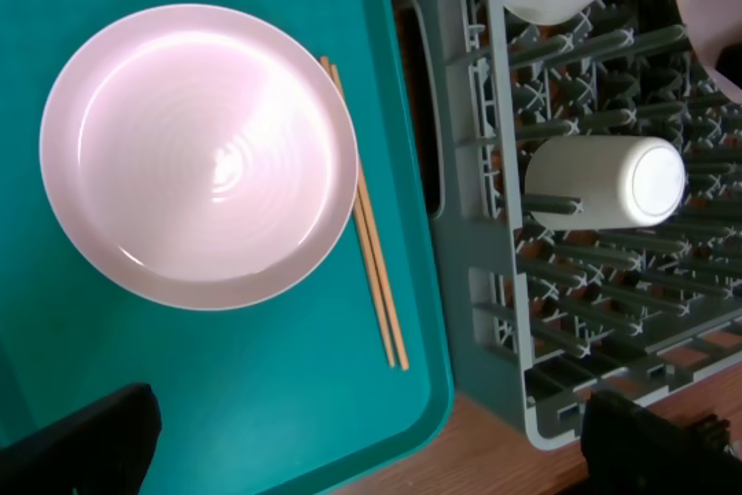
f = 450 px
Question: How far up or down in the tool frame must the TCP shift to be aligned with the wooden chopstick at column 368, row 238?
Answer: The gripper should go 3 inches down.

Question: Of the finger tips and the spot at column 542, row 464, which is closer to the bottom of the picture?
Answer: The spot at column 542, row 464 is nearer the bottom of the picture than the finger tips.

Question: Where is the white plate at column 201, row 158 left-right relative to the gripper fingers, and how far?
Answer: Best guess: 4 inches to the left.

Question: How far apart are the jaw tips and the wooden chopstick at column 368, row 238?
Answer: Close to 10 inches.

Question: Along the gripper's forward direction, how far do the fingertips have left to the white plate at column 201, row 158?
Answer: That'd be 8 inches.

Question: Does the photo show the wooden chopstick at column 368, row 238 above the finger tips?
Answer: Yes.

